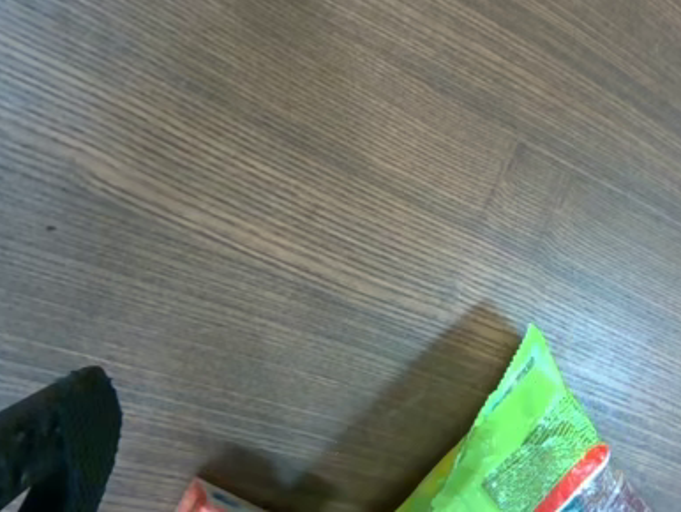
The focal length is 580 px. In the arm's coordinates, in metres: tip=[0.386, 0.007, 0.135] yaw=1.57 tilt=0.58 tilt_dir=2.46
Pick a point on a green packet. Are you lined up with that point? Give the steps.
Green packet: pixel (528, 461)
Going straight down, the gripper lands at: (262, 270)
Error right in the picture ≈ 0.113 m
Error up in the picture ≈ -0.088 m
Picture right, in the arm's axes = (cos(yaw), sin(yaw)) = (cos(1.57), sin(1.57)) = (0.001, 1.000)
Picture up, in the arm's axes = (-sin(yaw), cos(yaw)) = (-1.000, 0.001)
Move = error right × picture right + error up × picture up = 0.113 × (0.001, 1.000) + (-0.088) × (-1.000, 0.001) = (0.088, 0.113) m
Goal = tip + move = (0.386, 0.007) + (0.088, 0.113) = (0.474, 0.120) m
Length of the move = √(0.088² + 0.113²) = 0.143 m
Lined up (within 0.02 m)? 0.143 ≥ 0.02, so no
